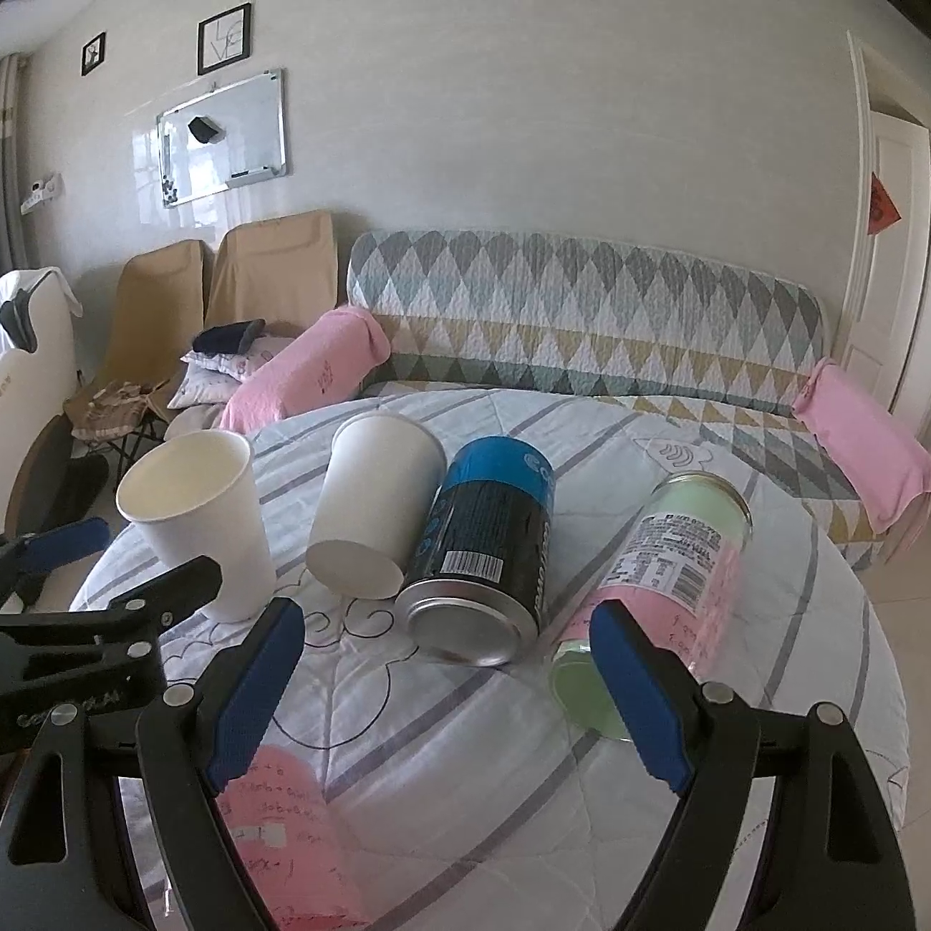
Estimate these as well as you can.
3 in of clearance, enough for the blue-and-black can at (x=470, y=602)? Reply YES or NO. YES.
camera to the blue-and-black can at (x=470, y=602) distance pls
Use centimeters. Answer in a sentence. The distance from the camera to the blue-and-black can at (x=470, y=602) is 17.1 cm.
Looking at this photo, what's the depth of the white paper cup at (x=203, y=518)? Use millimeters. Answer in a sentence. From the viewpoint of this photo, the white paper cup at (x=203, y=518) is 168 mm away.
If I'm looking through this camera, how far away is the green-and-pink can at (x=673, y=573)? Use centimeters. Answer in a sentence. The estimated depth of the green-and-pink can at (x=673, y=573) from the camera is 15.8 cm.
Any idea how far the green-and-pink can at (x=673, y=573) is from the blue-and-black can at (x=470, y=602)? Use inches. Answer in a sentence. A string stretched from the green-and-pink can at (x=673, y=573) to the blue-and-black can at (x=470, y=602) would measure 3.3 in.
